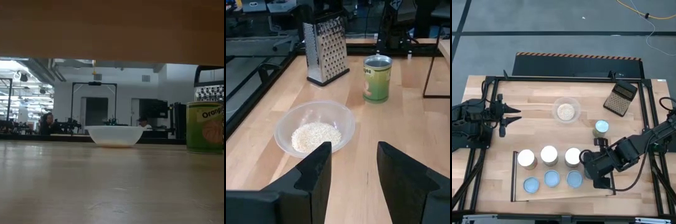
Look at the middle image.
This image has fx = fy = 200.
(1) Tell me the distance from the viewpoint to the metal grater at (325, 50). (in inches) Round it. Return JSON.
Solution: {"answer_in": 22}
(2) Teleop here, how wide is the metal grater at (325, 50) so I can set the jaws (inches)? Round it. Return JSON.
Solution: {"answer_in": 5}
